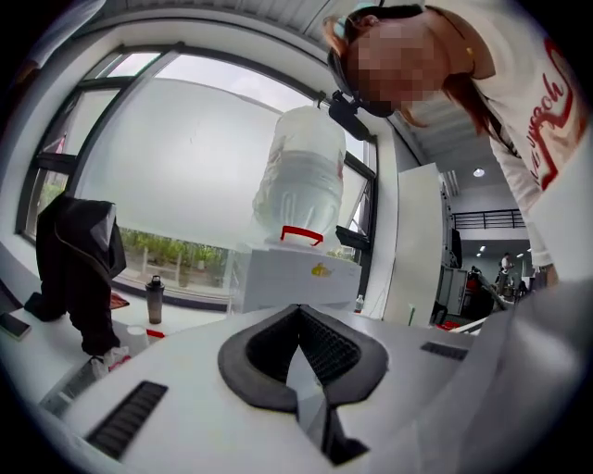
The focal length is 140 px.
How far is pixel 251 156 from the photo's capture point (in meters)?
0.946

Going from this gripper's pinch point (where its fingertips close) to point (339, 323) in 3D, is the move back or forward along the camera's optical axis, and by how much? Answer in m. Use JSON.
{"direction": "back", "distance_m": 0.036}

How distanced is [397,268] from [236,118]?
1901 millimetres

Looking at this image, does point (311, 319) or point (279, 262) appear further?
point (279, 262)

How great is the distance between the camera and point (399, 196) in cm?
123.1

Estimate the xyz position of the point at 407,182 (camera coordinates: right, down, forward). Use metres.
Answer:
(1.143, -0.545, 1.175)

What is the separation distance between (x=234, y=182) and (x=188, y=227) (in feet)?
1.420

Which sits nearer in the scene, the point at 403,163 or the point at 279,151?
the point at 279,151

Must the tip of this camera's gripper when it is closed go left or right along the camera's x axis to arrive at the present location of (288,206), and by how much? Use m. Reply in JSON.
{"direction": "left", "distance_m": 0.028}

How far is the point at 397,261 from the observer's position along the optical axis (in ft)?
3.737

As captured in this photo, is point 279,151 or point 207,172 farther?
point 207,172

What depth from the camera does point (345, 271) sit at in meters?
0.320

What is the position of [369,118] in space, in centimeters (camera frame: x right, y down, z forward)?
(93.9, -151.4, 137.6)

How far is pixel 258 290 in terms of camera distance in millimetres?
224

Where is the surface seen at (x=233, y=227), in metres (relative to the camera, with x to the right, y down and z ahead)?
(-0.434, -0.055, 0.901)

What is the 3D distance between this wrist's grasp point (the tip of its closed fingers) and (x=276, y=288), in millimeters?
140

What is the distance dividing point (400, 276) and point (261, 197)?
1347 millimetres

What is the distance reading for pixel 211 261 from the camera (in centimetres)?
85.1

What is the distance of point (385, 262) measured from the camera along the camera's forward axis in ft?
4.037

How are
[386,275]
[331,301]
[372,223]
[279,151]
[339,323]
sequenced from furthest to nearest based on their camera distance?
1. [372,223]
2. [386,275]
3. [279,151]
4. [331,301]
5. [339,323]

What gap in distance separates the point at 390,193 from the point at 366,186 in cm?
32.7

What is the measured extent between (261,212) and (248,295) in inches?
8.05

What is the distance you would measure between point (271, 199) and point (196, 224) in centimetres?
74.6

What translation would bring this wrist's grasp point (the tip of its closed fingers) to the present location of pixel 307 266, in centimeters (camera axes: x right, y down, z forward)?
(1.2, 0.7, 15.5)

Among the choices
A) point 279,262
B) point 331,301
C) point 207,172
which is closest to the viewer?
point 279,262

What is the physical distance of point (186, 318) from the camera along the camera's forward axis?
54.6cm

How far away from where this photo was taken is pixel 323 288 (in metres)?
0.284
